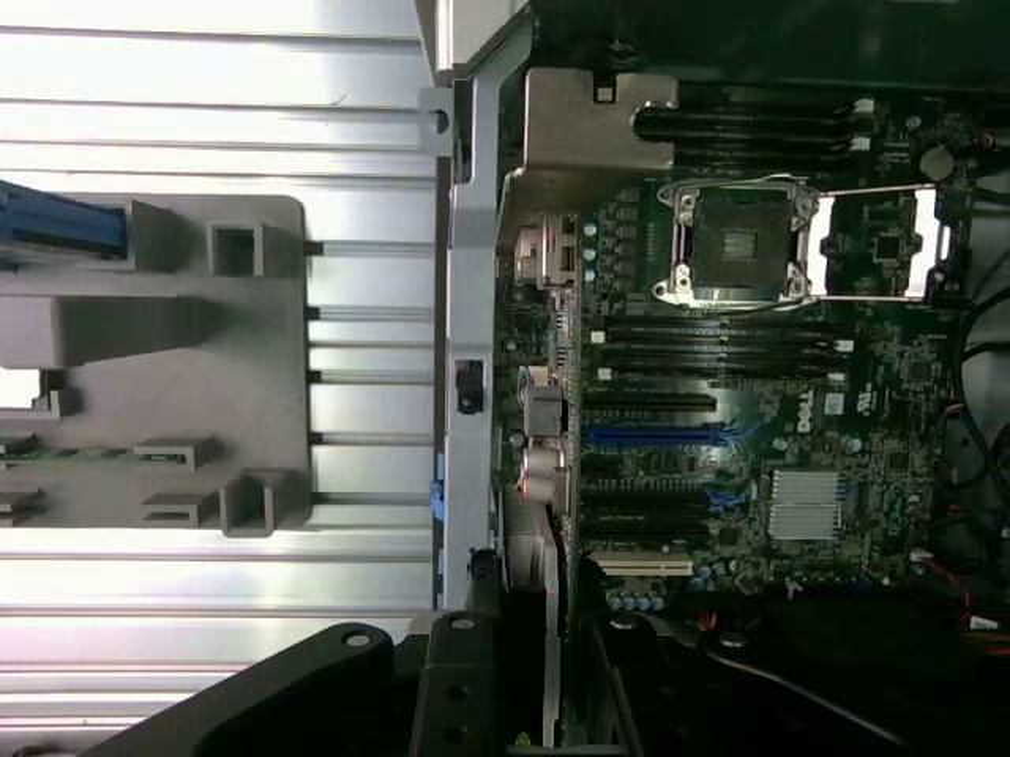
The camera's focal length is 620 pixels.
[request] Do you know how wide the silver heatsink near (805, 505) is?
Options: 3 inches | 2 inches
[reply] 2 inches
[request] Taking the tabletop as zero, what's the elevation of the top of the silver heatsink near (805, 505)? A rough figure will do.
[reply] 1 inch
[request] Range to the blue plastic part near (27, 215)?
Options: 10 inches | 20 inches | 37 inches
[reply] 10 inches
